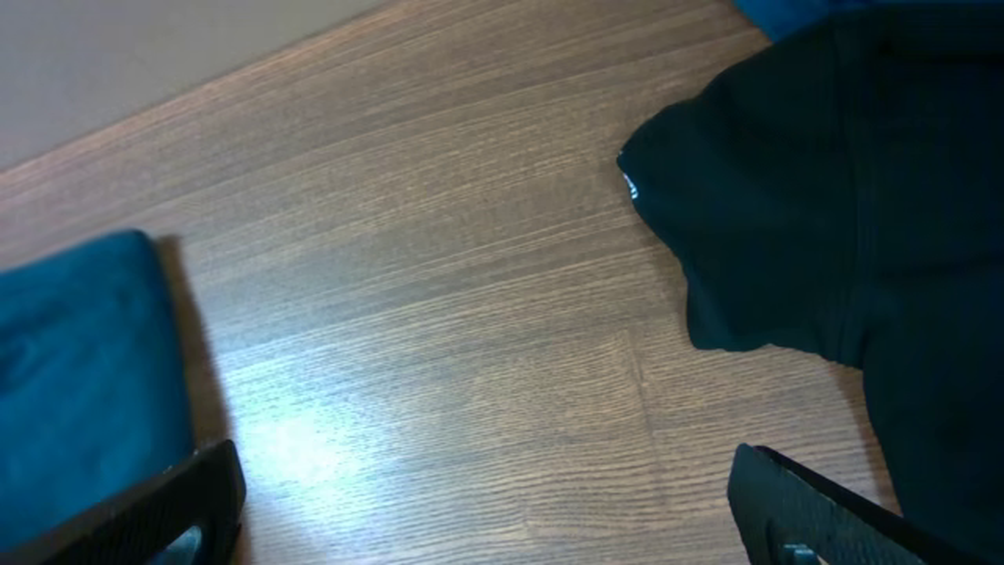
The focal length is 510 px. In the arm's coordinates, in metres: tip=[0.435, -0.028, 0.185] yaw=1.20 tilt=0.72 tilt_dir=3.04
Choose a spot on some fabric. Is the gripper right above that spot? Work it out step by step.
Fabric: pixel (813, 174)
Spot straight below the gripper: (579, 433)
Gap right in the image ≈ 0.125 m
Gap up in the image ≈ 0.129 m
Image right, in the arm's axes = (cos(yaw), sin(yaw)) = (cos(1.20), sin(1.20)) = (0.362, 0.932)
Image up, in the arm's axes = (-sin(yaw), cos(yaw)) = (-0.932, 0.362)
Move = gap right * image right + gap up * image up = 0.125 * (0.362, 0.932) + 0.129 * (-0.932, 0.362) = (-0.075, 0.163) m
Target = tip + move = (0.435, -0.028) + (-0.075, 0.163) = (0.360, 0.135) m
Length of the move = sqrt((-0.075)^2 + 0.163^2) = 0.179 m
Lined up (within 0.02 m)? 0.179 >= 0.02, so no
